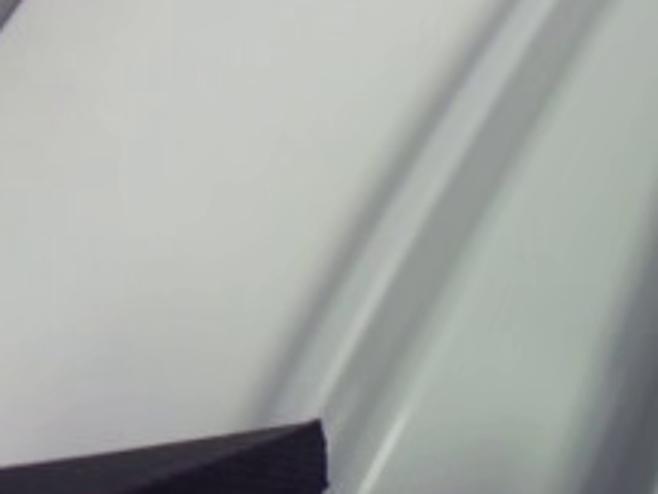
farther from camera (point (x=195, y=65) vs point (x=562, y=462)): point (x=195, y=65)
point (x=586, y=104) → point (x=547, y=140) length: 2.3 cm
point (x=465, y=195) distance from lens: 18.1 cm
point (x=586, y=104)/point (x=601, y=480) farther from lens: point (x=586, y=104)
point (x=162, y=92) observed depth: 25.6 cm
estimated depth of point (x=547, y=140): 21.7 cm
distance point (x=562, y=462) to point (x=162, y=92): 19.2 cm
